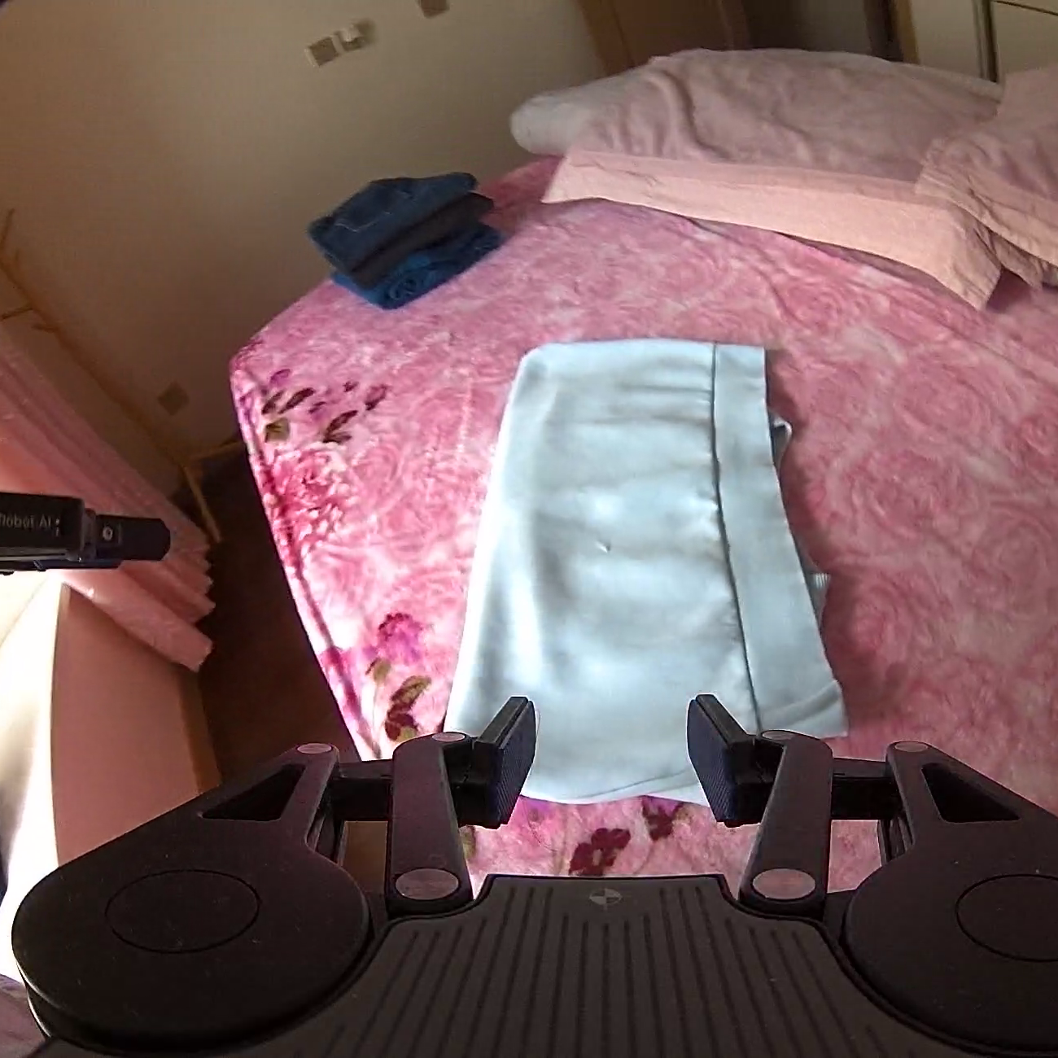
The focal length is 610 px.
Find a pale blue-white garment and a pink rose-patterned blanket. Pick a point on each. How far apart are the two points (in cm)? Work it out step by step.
Pale blue-white garment: pixel (640, 578), depth: about 46.7 cm
Pink rose-patterned blanket: pixel (1024, 504), depth: about 42.5 cm
Gap in the image plane: about 33.4 cm
Depth gap = 46.7 - 42.5 = 4.2 cm
Straight-line distance = sqrt(gap in the image plane^2 + depth gap^2) = sqrt(33.4^2 + 4.2^2) = 33.7 cm
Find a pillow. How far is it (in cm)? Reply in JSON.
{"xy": [811, 145], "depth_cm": 61.4}
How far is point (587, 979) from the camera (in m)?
0.045
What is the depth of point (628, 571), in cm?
47.4
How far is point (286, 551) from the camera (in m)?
0.632
